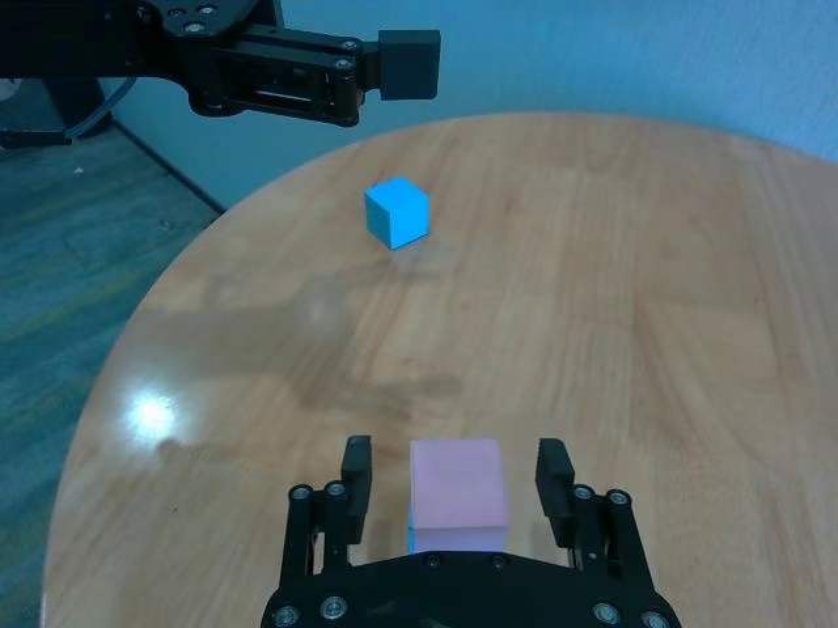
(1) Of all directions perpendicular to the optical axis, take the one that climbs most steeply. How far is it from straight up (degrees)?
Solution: 46°
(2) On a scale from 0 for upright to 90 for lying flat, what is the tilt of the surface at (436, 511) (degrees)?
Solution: 85°
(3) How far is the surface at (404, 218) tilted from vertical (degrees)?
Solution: 3°
